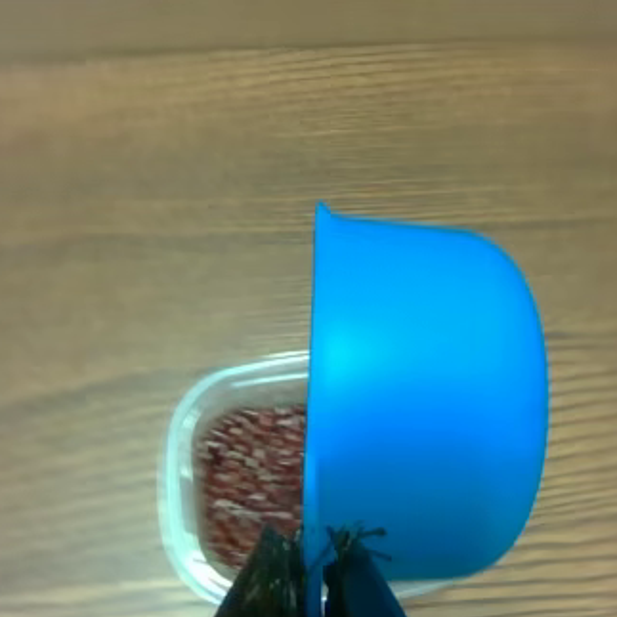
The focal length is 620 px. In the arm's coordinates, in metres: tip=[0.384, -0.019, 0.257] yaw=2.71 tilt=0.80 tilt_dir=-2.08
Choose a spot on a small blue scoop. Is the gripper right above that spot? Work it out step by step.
Small blue scoop: at (426, 440)
Where the gripper would land: (288, 575)
Gap right in the picture ≈ 0.018 m
Gap up in the picture ≈ 0.021 m
Picture right, in the arm's axes = (cos(yaw), sin(yaw)) = (cos(2.71), sin(2.71)) = (-0.908, 0.418)
Picture up, in the arm's axes = (-sin(yaw), cos(yaw)) = (-0.418, -0.908)
Move = gap right * picture right + gap up * picture up = 0.018 * (-0.908, 0.418) + 0.021 * (-0.418, -0.908) = (-0.025, -0.012) m
Goal = tip + move = (0.384, -0.019) + (-0.025, -0.012) = (0.359, -0.031) m
Distance to move = sqrt((-0.025)^2 + (-0.012)^2) = 0.028 m
Lined up (within 0.02 m)? 0.028 >= 0.02, so no
